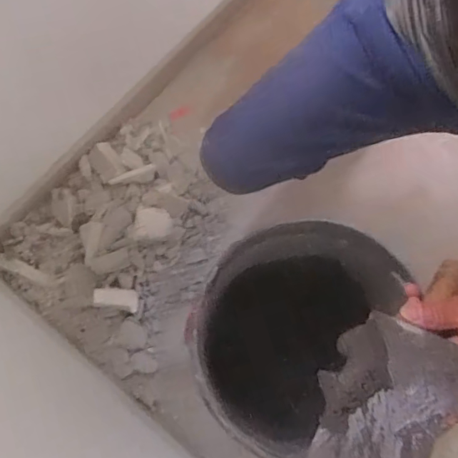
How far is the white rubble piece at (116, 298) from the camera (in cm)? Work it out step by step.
Edges: (93, 296), (139, 302)
Physical size ~ 9.0 cm
Size in pixels = sqrt((139 - 93)**2 + (302 - 296)**2) = 46 px
Focal length ~ 480 px
Depth = focal length * physical size / size in pixels = 480 * 9.0 / 46 = 93.9 cm
